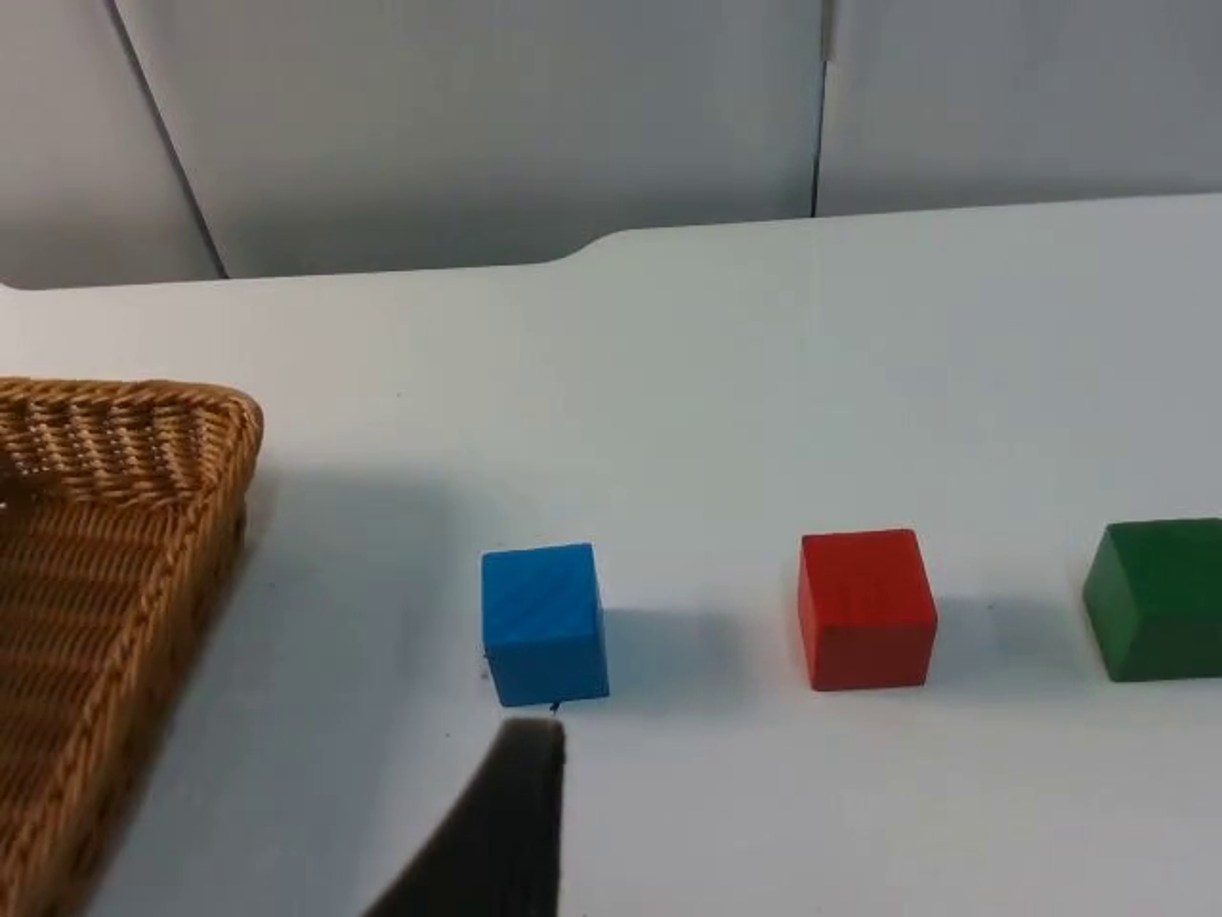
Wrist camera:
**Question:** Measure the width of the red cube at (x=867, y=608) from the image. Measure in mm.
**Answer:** About 59mm across.

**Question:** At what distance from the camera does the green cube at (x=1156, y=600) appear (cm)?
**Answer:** Roughly 45.0cm.

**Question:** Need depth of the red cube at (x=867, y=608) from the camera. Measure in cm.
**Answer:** Close to 45.6cm.

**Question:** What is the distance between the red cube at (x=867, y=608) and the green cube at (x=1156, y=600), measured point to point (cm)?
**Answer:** Close to 10.9cm.

